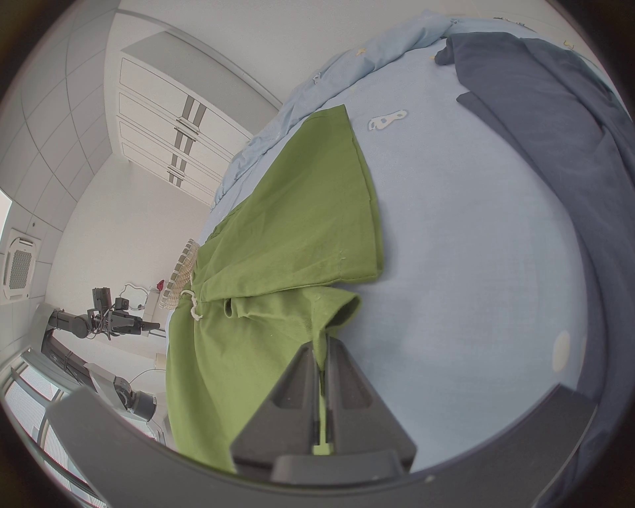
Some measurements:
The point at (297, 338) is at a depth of 10 centimetres.
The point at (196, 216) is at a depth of 224 centimetres.
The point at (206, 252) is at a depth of 34 centimetres.
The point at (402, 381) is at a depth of 6 centimetres.
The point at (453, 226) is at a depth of 8 centimetres.
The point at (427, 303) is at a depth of 7 centimetres.
